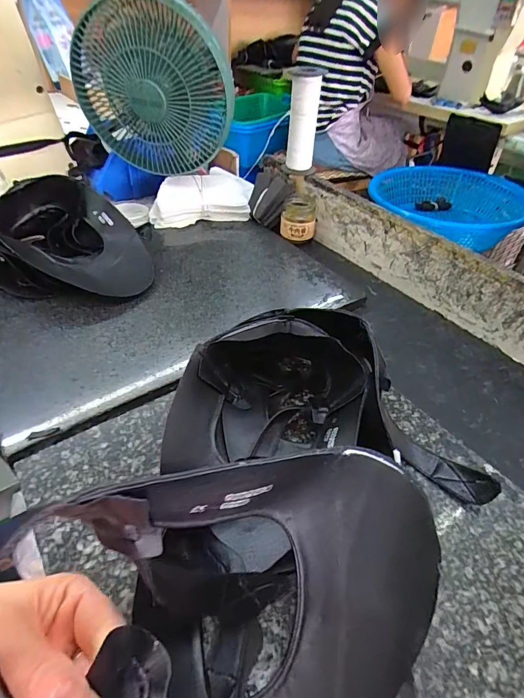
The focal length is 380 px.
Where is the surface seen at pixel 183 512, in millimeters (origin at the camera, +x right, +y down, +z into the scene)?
(-32, 66, 155)

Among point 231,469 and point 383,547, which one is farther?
point 383,547

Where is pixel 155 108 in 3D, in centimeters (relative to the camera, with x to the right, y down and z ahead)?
(-16.4, -36.9, 59.0)

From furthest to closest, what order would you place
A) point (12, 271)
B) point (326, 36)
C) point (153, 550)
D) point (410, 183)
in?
point (410, 183) > point (326, 36) > point (12, 271) > point (153, 550)

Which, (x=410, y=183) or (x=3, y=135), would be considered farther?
(x=410, y=183)

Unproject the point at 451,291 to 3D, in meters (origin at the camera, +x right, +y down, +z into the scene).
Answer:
(0.262, -0.080, 0.531)

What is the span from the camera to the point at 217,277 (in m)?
0.573

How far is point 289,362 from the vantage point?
0.444 m

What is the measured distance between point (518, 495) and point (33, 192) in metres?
0.716

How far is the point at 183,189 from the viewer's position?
698 mm

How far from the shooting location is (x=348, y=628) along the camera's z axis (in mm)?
190

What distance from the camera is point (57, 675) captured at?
16.0 cm

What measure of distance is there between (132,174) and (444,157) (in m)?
1.478

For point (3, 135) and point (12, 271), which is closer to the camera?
point (12, 271)

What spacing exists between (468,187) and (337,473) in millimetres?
1779

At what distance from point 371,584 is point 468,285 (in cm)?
43.1

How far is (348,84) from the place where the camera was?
4.682ft

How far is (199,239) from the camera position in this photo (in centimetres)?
71.7

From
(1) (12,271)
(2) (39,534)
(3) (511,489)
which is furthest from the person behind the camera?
(1) (12,271)

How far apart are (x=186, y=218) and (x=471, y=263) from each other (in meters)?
0.471

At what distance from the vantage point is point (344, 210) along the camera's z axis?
63.3 centimetres

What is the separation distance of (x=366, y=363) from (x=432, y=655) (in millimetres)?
200

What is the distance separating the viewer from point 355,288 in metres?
0.578
